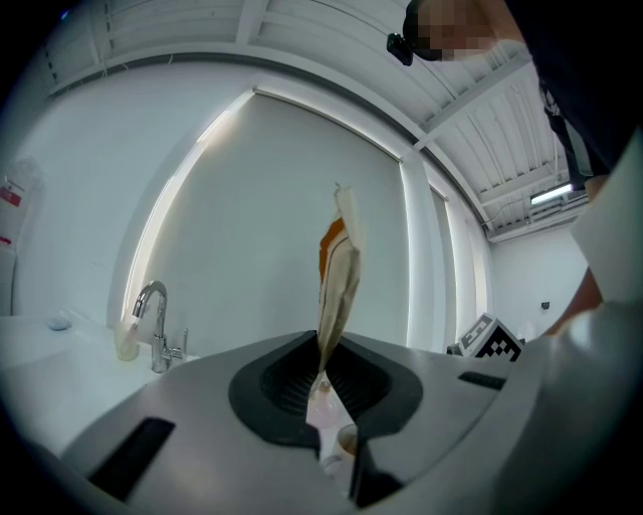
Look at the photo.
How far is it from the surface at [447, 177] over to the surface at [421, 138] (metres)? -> 0.846 m
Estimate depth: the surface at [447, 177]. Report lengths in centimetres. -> 166.0 cm
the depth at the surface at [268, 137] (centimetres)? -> 81.5 cm
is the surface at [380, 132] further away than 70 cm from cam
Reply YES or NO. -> YES
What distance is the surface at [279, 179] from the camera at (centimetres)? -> 78.8 cm
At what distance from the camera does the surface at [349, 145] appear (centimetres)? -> 113.4 cm
